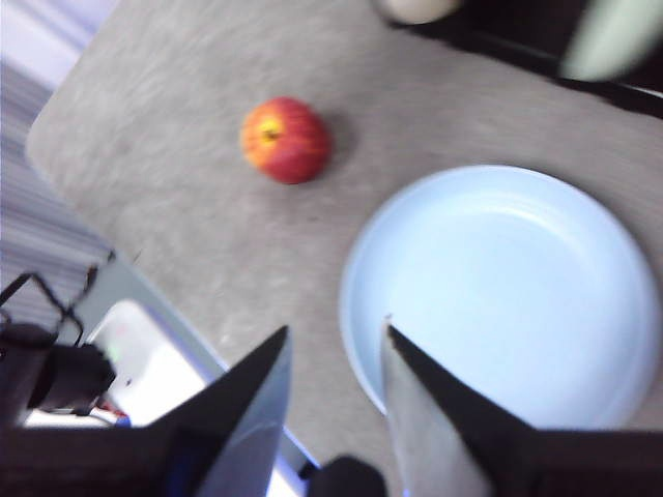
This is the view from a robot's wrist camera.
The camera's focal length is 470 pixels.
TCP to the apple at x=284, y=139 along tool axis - 27.1 cm.
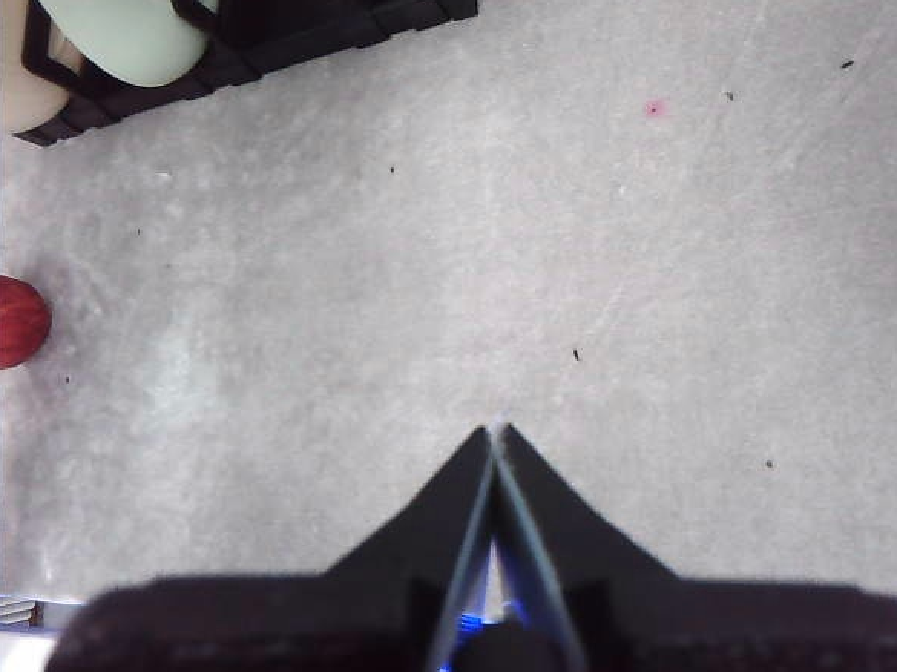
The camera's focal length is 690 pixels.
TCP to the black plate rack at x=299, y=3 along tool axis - 38.8 cm.
